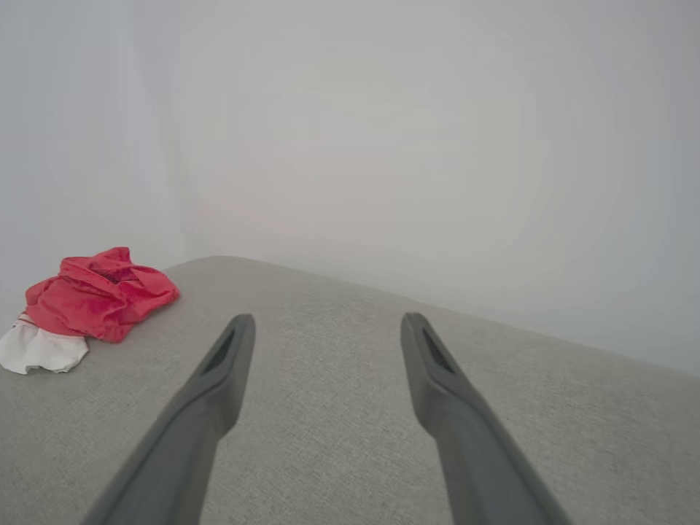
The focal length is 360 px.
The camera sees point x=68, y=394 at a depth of 324 mm.
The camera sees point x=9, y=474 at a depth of 258 mm.
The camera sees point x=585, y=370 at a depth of 357 mm.
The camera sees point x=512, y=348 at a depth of 382 mm.
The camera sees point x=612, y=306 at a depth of 502 mm.
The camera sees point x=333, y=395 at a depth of 314 mm.
